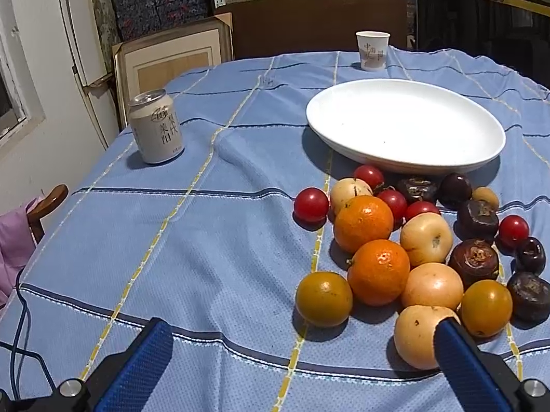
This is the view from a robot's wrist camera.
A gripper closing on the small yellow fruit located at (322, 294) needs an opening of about 36mm.
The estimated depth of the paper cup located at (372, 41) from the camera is 566mm.
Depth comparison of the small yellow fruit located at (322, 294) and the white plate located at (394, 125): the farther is the white plate.
